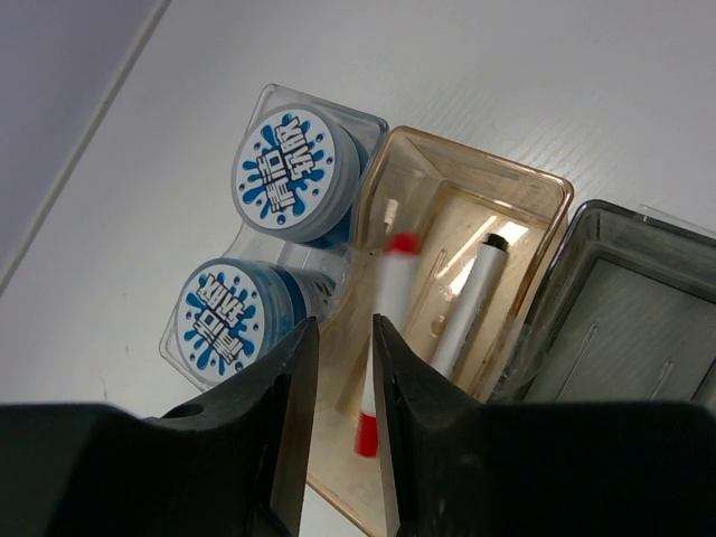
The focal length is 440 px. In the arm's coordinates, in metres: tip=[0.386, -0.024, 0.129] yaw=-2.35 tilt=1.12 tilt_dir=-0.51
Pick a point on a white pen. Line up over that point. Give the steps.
White pen: at (488, 265)
Where the gripper would land: (441, 336)
Error right in the picture ≈ 0.027 m
Error up in the picture ≈ 0.035 m
Picture right, in the arm's axes = (cos(yaw), sin(yaw)) = (cos(-2.35), sin(-2.35)) = (-0.703, -0.711)
Picture up, in the arm's axes = (-sin(yaw), cos(yaw)) = (0.711, -0.703)
Move = error right × picture right + error up × picture up = 0.027 × (-0.703, -0.711) + 0.035 × (0.711, -0.703) = (0.006, -0.044) m
Target = tip + move = (0.386, -0.024) + (0.006, -0.044) = (0.392, -0.068) m
Distance to move = √(0.006² + (-0.044)²) = 0.044 m
Lined up already (within 0.02 m)? 0.044 ≥ 0.02, so no
